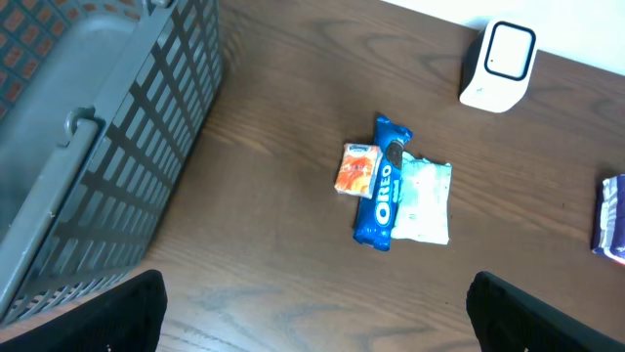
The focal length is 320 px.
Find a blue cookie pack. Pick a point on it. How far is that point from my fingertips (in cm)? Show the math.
Where the fingertips would meet: at (311, 288), depth: about 9.5 cm
Blue cookie pack: at (376, 208), depth: about 43.8 cm
Forward = object depth - fingertip depth = 43.8 - 9.5 = 34.3 cm
Right of the fingertips: about 8.6 cm
Down from the fingertips: about 1.1 cm
Straight-line distance = sqrt(forward^2 + right^2 + down^2) = sqrt(34.3^2 + 8.6^2 + 1.1^2) = 35.4 cm
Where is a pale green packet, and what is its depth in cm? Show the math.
Location: (426, 176)
Edges: (419, 241), (429, 161)
Size in pixels = sqrt((429 - 419)^2 + (241 - 161)^2) = 81 px
Actual size: about 11.5 cm
Distance from the camera = focal length * actual size / size in pixels = 320 * 11.5 / 81 = 45.4 cm
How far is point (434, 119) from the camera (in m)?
0.523
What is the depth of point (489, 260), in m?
0.471
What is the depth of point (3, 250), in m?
0.167
